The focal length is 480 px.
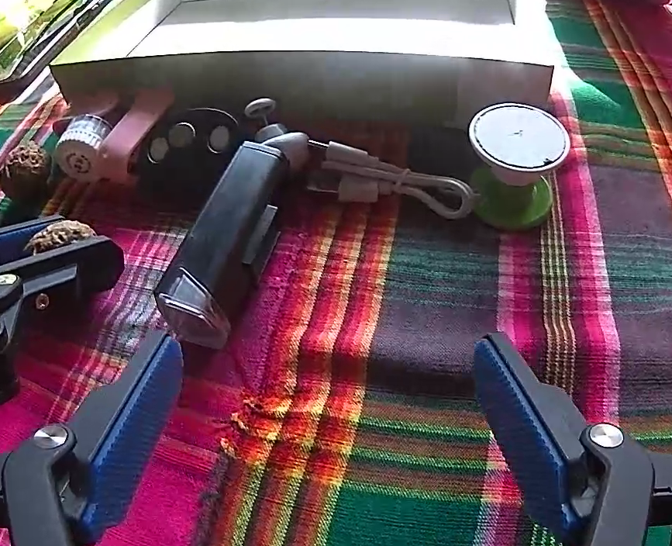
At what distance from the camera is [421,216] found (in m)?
0.17

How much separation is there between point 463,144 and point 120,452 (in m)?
0.16

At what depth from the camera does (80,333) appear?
151 mm

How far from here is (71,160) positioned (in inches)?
7.28

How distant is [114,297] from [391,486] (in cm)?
11.3

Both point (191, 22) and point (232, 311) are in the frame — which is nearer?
point (232, 311)

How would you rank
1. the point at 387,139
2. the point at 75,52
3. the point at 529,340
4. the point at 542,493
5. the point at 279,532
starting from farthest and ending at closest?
the point at 75,52, the point at 387,139, the point at 529,340, the point at 279,532, the point at 542,493

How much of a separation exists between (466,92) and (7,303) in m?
0.17

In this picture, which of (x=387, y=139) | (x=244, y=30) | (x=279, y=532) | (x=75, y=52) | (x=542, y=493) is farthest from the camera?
(x=244, y=30)

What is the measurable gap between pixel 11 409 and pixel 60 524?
111mm

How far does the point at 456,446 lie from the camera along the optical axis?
0.12 m

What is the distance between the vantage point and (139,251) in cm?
17.0

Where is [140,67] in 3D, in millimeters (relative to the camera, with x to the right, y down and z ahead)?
(-89, -92, 189)

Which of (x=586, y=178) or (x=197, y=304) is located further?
(x=586, y=178)

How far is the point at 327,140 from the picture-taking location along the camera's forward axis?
193mm

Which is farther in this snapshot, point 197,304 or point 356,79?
point 356,79

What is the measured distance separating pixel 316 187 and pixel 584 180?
0.345 feet

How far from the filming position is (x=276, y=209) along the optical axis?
0.15 m

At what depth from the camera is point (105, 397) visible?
0.274ft

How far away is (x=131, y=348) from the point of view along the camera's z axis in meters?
0.14

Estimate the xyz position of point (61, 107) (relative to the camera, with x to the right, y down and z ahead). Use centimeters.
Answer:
(-16.5, -9.5, 23.9)

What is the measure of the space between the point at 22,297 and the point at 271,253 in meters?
0.08

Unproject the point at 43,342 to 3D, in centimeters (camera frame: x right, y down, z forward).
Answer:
(-10.6, 2.8, 15.0)
